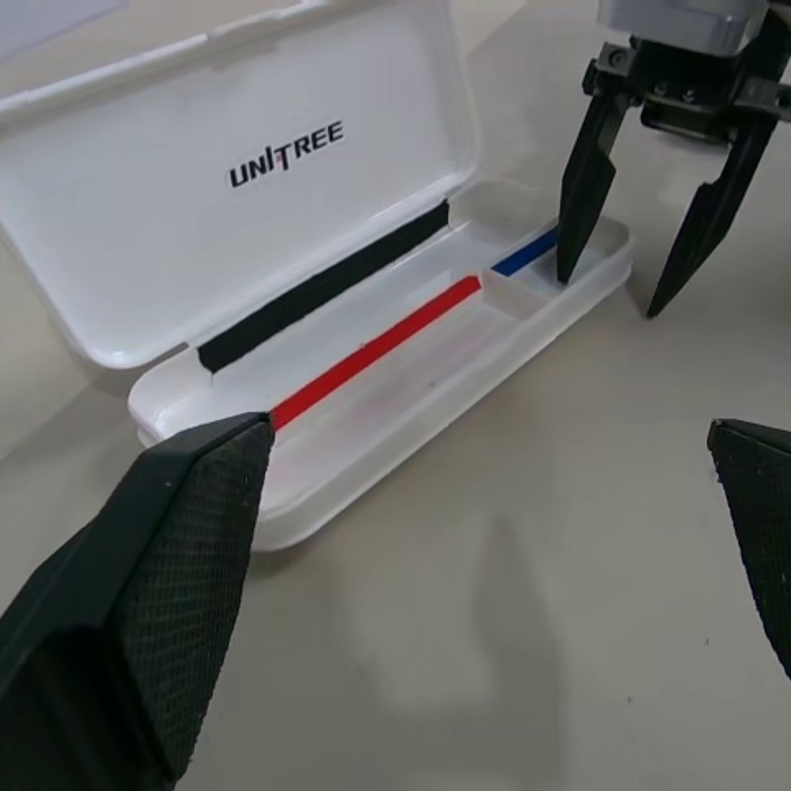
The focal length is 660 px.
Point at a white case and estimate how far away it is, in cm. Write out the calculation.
Pixel: (99, 172)
Edge pixels: (160, 49), (452, 421)
Size in pixels = sqrt((452 - 160)^2 + (421 - 49)^2) = 473 px
Real size ≈ 15.4 cm
Depth = focal length * real size / size in pixels = 660 * 15.4 / 473 = 21.5 cm
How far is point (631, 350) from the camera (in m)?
0.243
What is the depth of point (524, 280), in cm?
26.2
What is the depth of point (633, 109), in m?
0.373
